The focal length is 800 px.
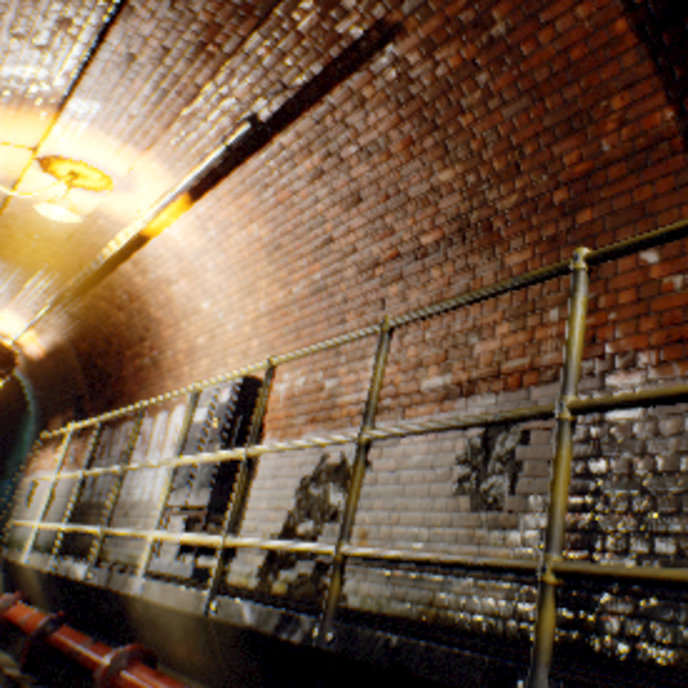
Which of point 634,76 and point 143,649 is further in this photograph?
point 143,649

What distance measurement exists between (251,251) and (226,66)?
2.35 metres

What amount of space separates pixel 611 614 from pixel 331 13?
4245 mm

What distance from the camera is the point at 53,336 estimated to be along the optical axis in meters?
16.0

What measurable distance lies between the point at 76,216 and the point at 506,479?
6.25m

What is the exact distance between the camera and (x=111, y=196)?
986 centimetres

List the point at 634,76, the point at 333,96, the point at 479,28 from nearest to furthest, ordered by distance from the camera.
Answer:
1. the point at 634,76
2. the point at 479,28
3. the point at 333,96

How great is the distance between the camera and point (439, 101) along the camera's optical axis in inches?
214

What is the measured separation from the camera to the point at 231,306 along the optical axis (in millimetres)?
9448

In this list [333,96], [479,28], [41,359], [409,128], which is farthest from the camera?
[41,359]

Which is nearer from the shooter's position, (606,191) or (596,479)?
(596,479)

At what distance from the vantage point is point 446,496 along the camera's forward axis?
17.2ft

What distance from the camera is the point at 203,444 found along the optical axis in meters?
8.89

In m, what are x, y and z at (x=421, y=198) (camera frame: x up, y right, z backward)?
(1.12, 0.61, -6.01)

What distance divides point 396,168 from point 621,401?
4.25 metres

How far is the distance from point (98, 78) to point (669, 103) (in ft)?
16.6

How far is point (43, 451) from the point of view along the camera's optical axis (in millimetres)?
18330

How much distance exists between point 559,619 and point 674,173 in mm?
2385

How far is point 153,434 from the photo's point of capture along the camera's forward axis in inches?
458

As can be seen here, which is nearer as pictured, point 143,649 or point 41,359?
point 143,649

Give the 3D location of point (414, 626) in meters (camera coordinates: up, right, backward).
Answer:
(-1.29, 0.36, -3.93)

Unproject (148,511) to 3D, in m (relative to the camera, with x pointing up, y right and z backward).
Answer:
(-1.97, -2.26, -10.80)

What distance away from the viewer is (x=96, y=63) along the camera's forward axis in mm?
6908
